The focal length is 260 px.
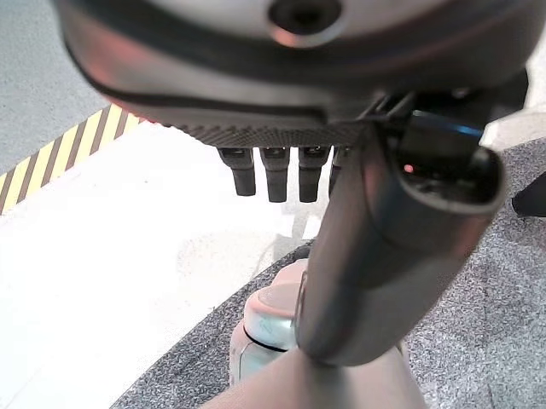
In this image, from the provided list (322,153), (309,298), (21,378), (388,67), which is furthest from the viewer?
(21,378)

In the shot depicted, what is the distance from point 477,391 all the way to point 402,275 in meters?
0.567

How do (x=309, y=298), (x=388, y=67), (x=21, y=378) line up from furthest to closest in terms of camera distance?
(x=21, y=378) → (x=309, y=298) → (x=388, y=67)

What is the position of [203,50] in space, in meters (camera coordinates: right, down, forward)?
(-0.015, -0.030, 0.047)

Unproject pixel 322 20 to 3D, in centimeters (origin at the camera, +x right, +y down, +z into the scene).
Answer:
(0.6, -3.2, 4.2)

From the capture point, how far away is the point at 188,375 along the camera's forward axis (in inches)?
17.86

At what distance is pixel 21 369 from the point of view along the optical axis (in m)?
0.456

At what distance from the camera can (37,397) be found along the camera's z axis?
1.475 feet

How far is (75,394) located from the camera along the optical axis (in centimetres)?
45.0

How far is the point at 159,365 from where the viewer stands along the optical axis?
45.6cm

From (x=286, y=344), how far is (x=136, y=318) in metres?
0.449

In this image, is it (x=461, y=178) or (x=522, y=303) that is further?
(x=522, y=303)

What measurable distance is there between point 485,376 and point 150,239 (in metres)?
0.654

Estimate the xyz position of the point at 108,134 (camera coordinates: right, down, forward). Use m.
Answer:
(-0.374, -0.169, 0.536)

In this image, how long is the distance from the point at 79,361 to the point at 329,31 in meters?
0.640

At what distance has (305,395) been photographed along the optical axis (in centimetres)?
8.7

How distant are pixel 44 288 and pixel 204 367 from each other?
1.114ft

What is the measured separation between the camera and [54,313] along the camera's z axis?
471mm

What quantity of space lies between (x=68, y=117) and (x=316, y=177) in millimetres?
642

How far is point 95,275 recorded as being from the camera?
18.94 inches

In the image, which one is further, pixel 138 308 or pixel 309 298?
pixel 138 308

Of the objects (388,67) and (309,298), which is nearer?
(388,67)

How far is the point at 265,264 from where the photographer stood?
483mm
